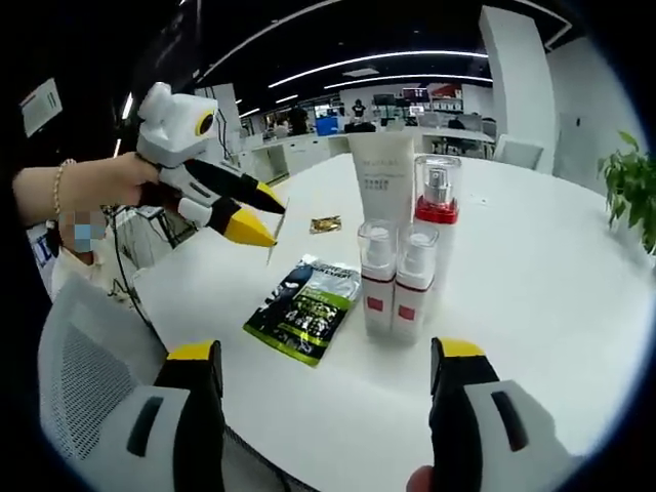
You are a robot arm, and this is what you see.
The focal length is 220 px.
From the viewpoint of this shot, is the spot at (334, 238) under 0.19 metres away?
No

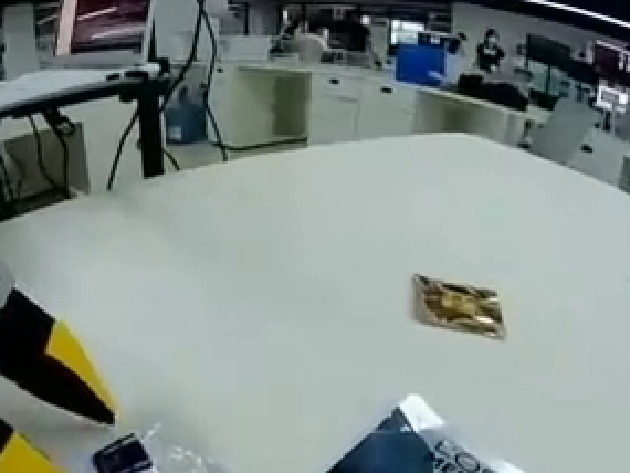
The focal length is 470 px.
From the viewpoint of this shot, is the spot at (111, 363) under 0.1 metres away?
No

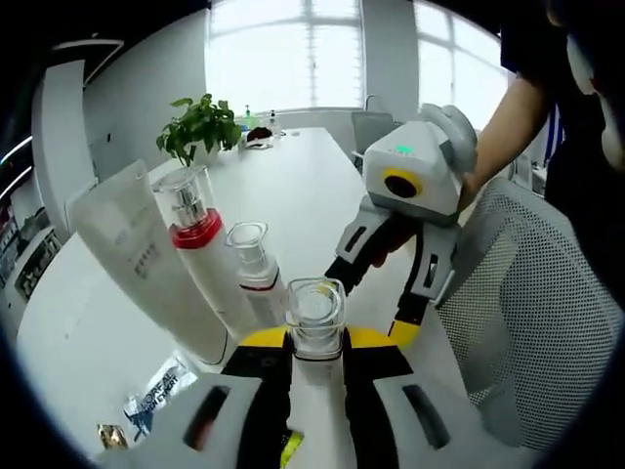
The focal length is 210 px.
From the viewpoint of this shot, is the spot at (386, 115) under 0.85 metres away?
No

